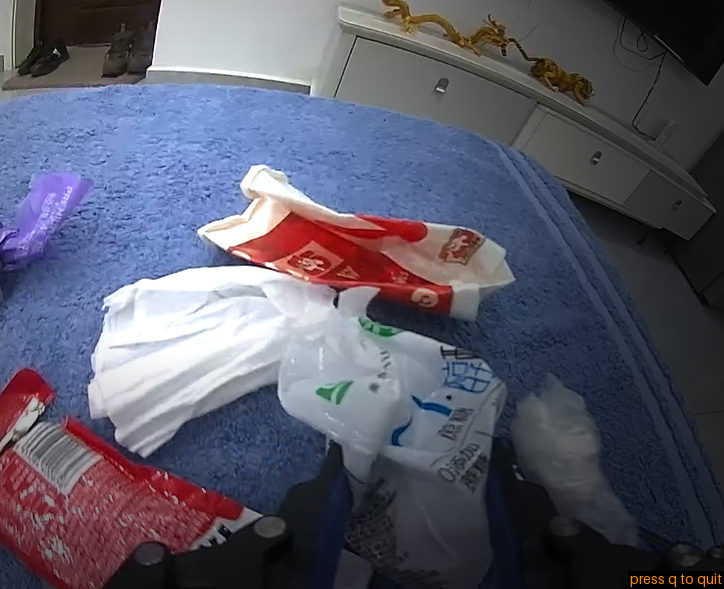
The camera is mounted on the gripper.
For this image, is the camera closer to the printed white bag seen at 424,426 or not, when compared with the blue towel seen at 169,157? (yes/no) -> Yes
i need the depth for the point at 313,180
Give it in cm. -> 25.4 cm
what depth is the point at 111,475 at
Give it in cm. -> 10.6 cm
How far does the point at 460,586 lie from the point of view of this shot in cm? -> 9.6 cm
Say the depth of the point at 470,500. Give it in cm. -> 9.3 cm
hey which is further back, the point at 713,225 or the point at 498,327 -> The point at 713,225
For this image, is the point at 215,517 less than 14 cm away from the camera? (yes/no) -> Yes
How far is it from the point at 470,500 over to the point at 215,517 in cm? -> 7.8 cm
